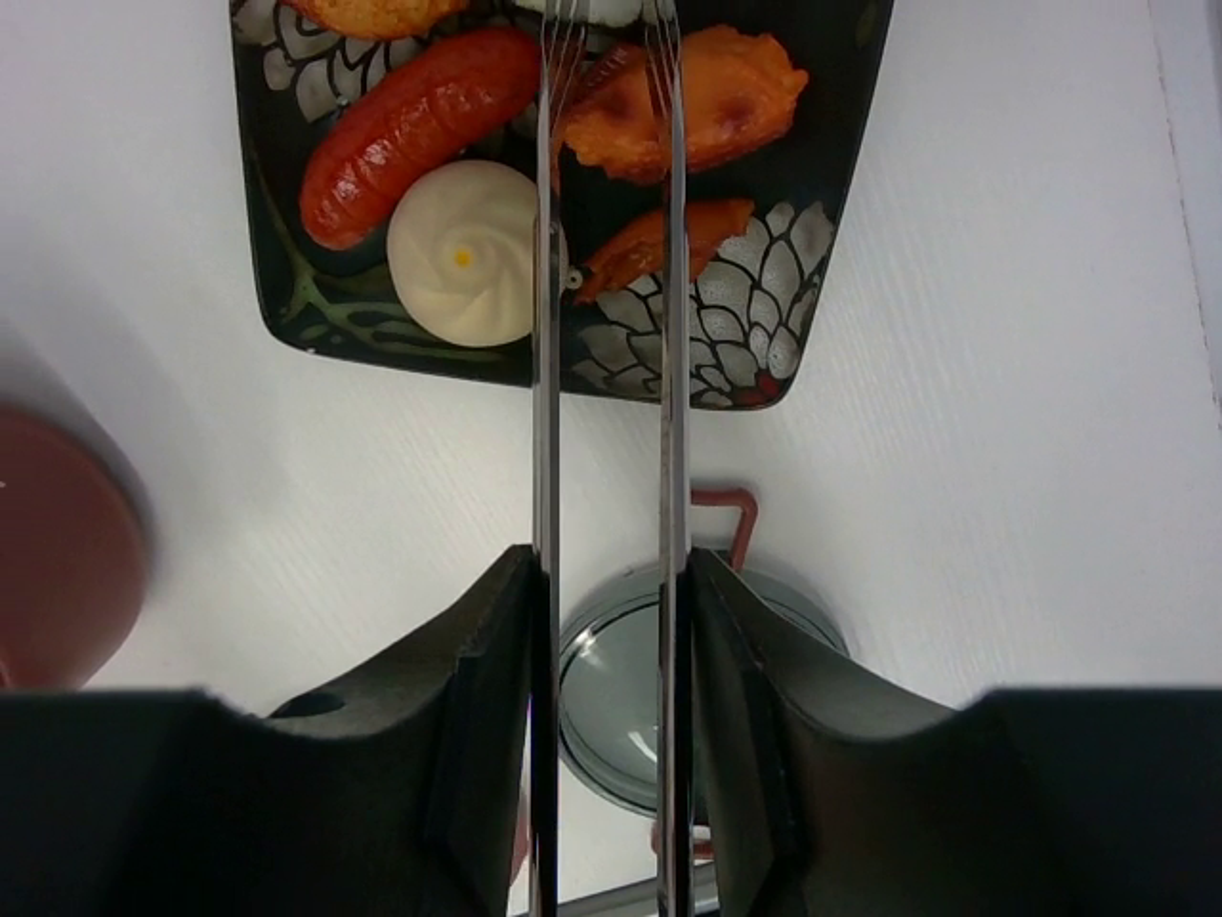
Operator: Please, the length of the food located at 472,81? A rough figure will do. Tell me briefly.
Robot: Somewhere around 91 mm.
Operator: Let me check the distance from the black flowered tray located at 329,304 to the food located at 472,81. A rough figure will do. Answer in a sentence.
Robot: It comes to 93 mm.
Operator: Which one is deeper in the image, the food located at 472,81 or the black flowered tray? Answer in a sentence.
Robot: The black flowered tray, it's more distant.
